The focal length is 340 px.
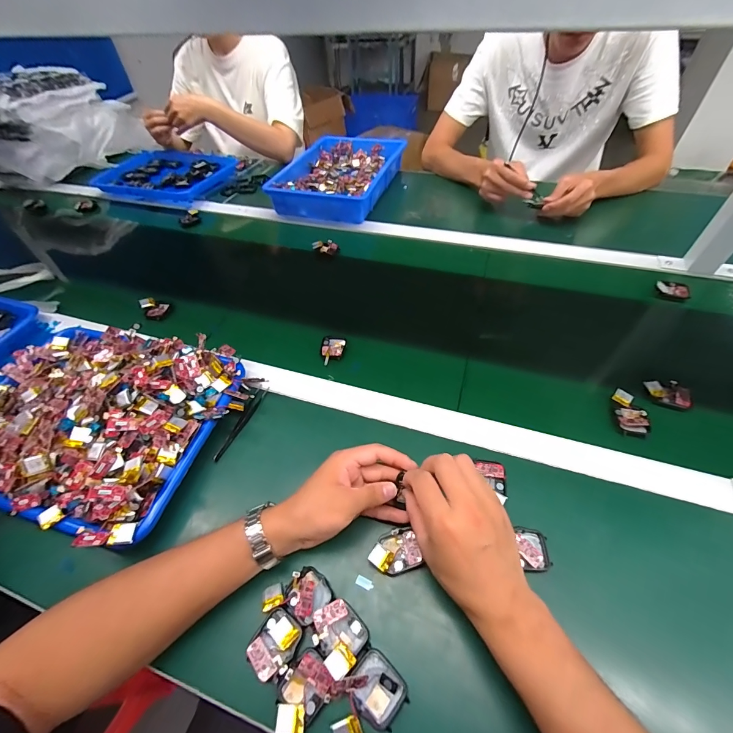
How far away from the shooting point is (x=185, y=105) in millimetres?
838

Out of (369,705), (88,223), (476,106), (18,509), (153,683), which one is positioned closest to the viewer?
(369,705)

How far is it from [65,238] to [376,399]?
1.169 m

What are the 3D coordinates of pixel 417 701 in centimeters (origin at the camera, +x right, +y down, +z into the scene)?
(4.2, 27.7, 28.6)

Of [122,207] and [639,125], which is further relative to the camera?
[122,207]

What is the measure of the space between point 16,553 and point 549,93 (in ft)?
3.917

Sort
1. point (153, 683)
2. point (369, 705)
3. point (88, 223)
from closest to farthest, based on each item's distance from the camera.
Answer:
point (369, 705), point (153, 683), point (88, 223)

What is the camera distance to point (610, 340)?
85.8 cm

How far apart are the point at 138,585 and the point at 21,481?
0.196 m

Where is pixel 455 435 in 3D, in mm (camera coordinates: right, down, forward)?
(109, 84, 423)

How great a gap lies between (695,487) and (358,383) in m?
0.406

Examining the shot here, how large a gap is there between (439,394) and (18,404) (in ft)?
1.752

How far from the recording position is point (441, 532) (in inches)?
10.40

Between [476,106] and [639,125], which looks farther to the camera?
[476,106]

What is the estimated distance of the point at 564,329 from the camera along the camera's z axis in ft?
3.129

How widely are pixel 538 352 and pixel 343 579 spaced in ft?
2.941

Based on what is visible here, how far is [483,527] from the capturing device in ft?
0.883

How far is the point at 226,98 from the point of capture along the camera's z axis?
1.001 m

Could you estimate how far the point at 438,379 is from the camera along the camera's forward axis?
19.48 inches

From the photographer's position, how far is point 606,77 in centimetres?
73.9

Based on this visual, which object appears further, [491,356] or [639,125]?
[491,356]

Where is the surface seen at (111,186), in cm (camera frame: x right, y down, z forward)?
(-66.1, -46.6, 89.4)

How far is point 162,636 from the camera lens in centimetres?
29.0
